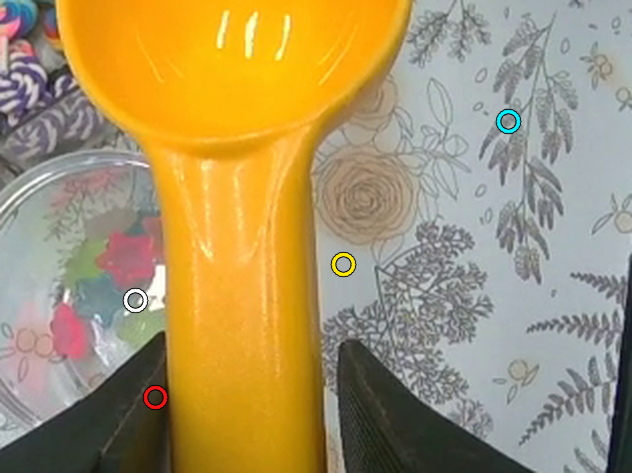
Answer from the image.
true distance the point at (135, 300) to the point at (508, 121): 6.5 inches
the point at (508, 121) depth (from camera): 12.8 inches
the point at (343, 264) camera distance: 12.3 inches
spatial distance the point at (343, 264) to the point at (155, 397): 7.9 inches
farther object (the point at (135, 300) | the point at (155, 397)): The point at (135, 300)
